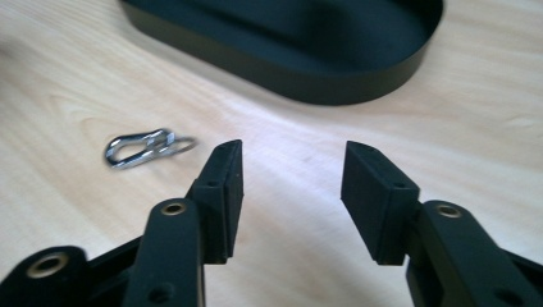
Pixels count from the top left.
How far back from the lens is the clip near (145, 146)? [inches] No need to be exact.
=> 7 inches
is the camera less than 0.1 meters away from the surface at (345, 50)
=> no
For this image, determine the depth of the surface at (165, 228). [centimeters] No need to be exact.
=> 6 centimeters
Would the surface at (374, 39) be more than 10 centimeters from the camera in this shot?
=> yes
